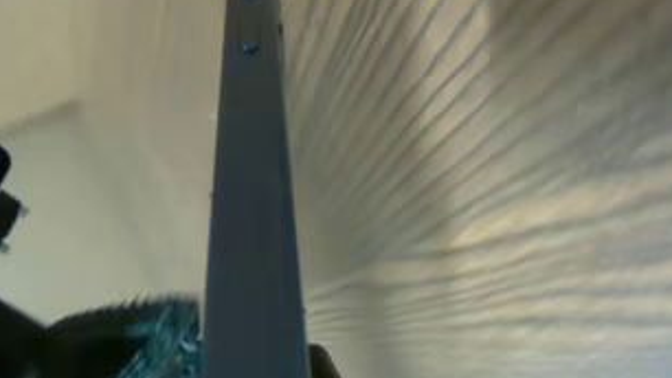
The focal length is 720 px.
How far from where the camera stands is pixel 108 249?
1045mm

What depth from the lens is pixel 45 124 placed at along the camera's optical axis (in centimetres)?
104.2

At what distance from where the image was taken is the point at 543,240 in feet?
0.79

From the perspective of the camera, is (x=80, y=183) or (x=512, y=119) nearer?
(x=512, y=119)

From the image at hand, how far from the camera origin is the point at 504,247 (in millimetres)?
262

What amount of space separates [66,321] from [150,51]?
0.33 meters

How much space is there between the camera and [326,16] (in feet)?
0.96

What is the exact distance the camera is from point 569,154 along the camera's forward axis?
0.701 feet

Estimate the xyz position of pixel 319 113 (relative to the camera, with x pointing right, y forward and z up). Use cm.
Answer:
(-0.8, 33.8, 3.6)

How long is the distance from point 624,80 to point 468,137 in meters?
0.07

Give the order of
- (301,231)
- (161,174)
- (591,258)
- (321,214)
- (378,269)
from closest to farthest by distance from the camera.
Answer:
(591,258) → (378,269) → (321,214) → (301,231) → (161,174)

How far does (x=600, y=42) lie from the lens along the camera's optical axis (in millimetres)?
186

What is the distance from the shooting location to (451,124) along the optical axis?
254mm

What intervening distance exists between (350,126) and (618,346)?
0.457ft

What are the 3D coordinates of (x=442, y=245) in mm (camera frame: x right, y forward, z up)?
(42, 296, -22)

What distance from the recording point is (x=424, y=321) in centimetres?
34.2

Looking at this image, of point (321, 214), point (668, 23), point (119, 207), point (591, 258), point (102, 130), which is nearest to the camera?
point (668, 23)

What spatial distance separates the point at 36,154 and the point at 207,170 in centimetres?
60.4

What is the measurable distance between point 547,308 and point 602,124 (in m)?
0.08

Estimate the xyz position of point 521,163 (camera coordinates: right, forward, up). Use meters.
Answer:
(0.058, 0.233, 0.009)

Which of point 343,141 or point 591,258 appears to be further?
point 343,141

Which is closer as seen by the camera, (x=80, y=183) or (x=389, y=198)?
(x=389, y=198)
